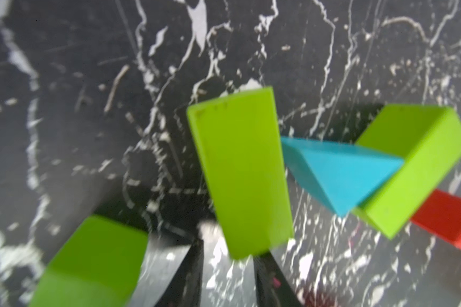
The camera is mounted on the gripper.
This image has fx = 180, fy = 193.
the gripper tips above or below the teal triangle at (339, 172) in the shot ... below
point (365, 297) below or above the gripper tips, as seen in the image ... below
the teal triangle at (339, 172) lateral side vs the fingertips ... right
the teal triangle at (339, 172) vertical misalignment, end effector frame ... up: 4.8cm
